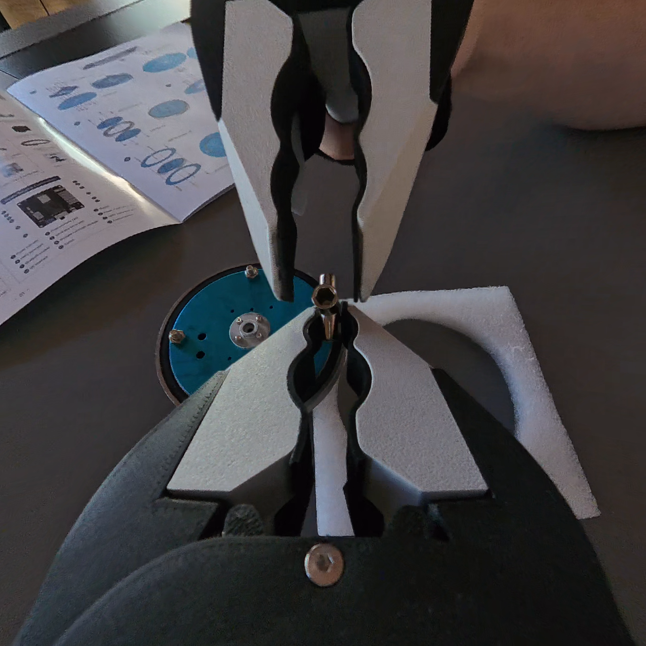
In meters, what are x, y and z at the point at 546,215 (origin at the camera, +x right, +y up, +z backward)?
(0.162, 0.077, -0.234)

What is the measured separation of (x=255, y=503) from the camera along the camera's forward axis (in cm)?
6.6

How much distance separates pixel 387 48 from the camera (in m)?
0.105

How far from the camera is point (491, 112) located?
0.304 metres

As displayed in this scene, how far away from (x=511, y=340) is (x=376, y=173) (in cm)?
11.8

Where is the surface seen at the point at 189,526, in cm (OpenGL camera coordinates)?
(-2.4, -3.7, -5.8)

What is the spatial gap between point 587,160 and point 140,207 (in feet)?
1.150

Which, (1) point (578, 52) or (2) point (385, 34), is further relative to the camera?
(1) point (578, 52)

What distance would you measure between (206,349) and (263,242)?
0.236 ft

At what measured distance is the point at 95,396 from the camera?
6.93 inches

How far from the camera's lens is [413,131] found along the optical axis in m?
0.103

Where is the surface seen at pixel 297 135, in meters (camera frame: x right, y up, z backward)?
(-0.010, 0.076, -0.138)

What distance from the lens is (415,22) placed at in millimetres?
104

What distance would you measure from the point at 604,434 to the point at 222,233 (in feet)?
0.838

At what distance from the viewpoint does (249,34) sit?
0.375 feet

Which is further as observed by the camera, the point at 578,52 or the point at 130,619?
the point at 578,52

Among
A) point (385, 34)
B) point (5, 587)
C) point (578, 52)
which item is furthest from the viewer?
point (578, 52)

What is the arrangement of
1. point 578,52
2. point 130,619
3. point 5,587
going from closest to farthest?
point 130,619 → point 5,587 → point 578,52

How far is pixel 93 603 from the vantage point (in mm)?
49

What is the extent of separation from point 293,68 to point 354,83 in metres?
0.022

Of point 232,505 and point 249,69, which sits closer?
point 232,505

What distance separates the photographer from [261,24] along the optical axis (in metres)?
0.114

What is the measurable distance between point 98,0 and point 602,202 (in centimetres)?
65.3
